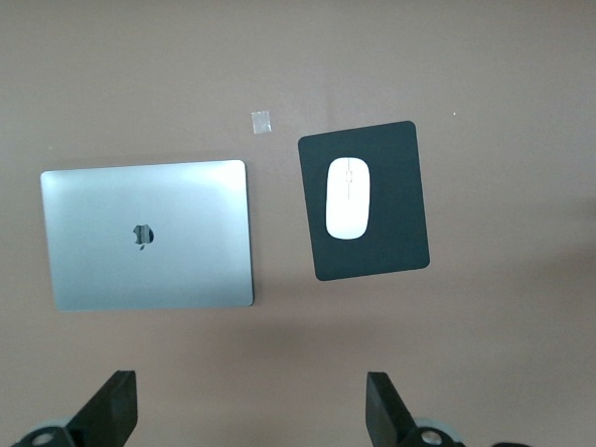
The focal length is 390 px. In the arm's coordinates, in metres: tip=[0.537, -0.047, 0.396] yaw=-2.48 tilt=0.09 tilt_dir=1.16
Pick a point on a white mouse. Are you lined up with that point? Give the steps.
White mouse: pixel (348, 173)
Spot straight below the gripper: (292, 239)
Offset right in the picture ≈ 0.079 m
Offset up in the picture ≈ 0.093 m
Picture right, in the arm's axes = (cos(yaw), sin(yaw)) = (cos(-2.48), sin(-2.48)) = (-0.789, -0.614)
Picture up, in the arm's axes = (-sin(yaw), cos(yaw)) = (0.614, -0.789)
Move = offset right · picture right + offset up · picture up = 0.079 · (-0.789, -0.614) + 0.093 · (0.614, -0.789) = (-0.005, -0.122) m
New position = tip + move = (0.537, -0.047) + (-0.005, -0.122) = (0.532, -0.169) m
Length of the move = √((-0.005)² + (-0.122)²) = 0.122 m
Lined up (within 0.02 m)? 0.122 ≥ 0.02, so no
